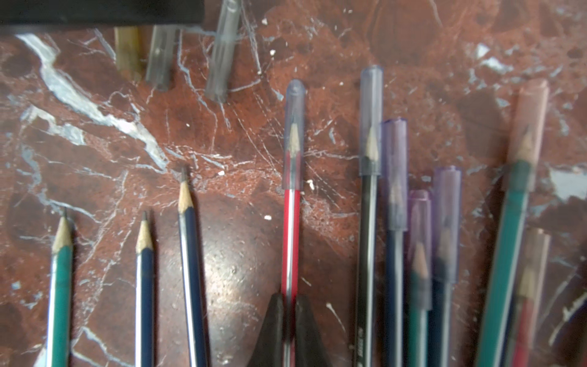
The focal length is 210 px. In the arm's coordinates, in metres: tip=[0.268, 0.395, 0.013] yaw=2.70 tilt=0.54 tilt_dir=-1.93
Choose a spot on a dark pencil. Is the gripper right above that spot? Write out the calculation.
Dark pencil: at (188, 230)
Where the gripper would land: (288, 302)
Gap right in the image ≈ -0.047 m
Gap up in the image ≈ 0.031 m
Image right, in the arm's axes = (cos(yaw), sin(yaw)) = (cos(2.70), sin(2.70)) = (-0.904, 0.427)
Image up, in the arm's axes = (-sin(yaw), cos(yaw)) = (-0.427, -0.904)
Move = gap right × image right + gap up × image up = -0.047 × (-0.904, 0.427) + 0.031 × (-0.427, -0.904) = (0.029, -0.048) m
New position = tip + move = (0.268, 0.395) + (0.029, -0.048) = (0.297, 0.347) m
Distance to move = √(0.029² + (-0.048)²) = 0.056 m
Lined up (within 0.02 m)? 0.056 ≥ 0.02, so no
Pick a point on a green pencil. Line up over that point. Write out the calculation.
Green pencil: at (60, 293)
Where the gripper would land: (288, 302)
Gap right in the image ≈ -0.109 m
Gap up in the image ≈ 0.002 m
Image right, in the arm's axes = (cos(yaw), sin(yaw)) = (cos(2.70), sin(2.70)) = (-0.904, 0.427)
Image up, in the arm's axes = (-sin(yaw), cos(yaw)) = (-0.427, -0.904)
Move = gap right × image right + gap up × image up = -0.109 × (-0.904, 0.427) + 0.002 × (-0.427, -0.904) = (0.098, -0.048) m
New position = tip + move = (0.268, 0.395) + (0.098, -0.048) = (0.366, 0.347) m
Distance to move = √(0.098² + (-0.048)²) = 0.109 m
Lined up before moving (within 0.02 m)? 0.109 ≥ 0.02, so no
